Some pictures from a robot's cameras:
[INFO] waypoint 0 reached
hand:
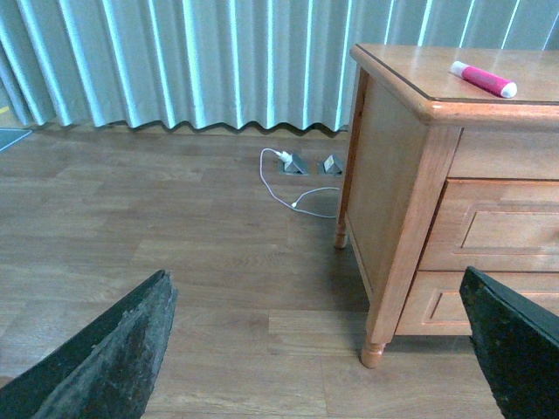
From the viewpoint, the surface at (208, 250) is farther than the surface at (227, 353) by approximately 27.1 centimetres.
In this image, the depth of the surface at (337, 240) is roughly 97.2 centimetres.
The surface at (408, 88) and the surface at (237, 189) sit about 90.1 centimetres from each other.
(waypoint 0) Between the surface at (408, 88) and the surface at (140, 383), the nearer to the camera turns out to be the surface at (140, 383).
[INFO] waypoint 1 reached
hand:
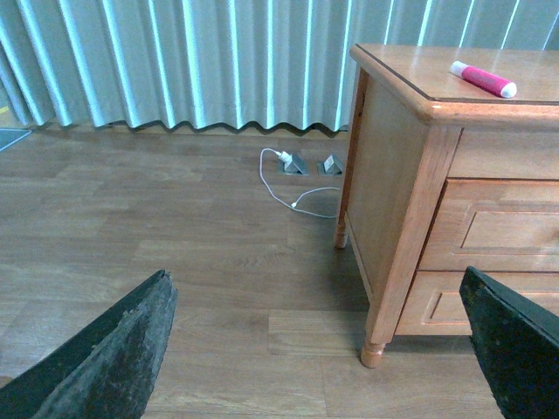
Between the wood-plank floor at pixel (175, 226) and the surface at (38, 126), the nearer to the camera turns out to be the wood-plank floor at pixel (175, 226).
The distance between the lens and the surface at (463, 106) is 36.2 centimetres.
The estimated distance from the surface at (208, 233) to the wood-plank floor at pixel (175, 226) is 11.2 centimetres.
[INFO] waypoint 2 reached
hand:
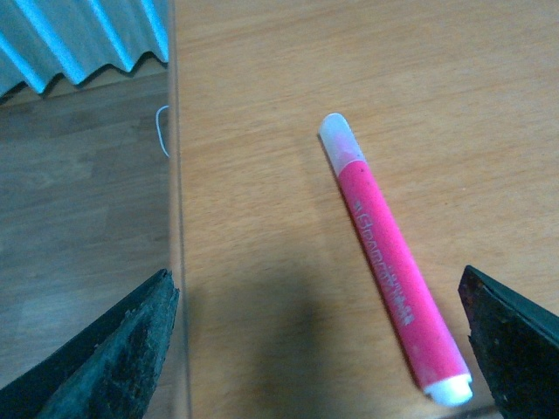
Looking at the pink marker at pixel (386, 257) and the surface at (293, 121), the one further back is the surface at (293, 121).
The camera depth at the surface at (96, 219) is 87.7 centimetres.
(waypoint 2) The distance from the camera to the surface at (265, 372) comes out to 12.9 centimetres.
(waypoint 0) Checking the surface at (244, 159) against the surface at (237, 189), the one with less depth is the surface at (237, 189).
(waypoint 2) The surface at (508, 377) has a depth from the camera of 8.0 centimetres.
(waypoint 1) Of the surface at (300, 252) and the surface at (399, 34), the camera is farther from the surface at (399, 34).
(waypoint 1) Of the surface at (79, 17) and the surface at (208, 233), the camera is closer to the surface at (208, 233).
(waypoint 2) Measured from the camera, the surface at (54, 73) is 118.8 centimetres away.
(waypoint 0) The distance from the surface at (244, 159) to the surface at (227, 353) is 93.2 centimetres.
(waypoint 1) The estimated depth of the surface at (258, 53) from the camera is 152.4 centimetres.
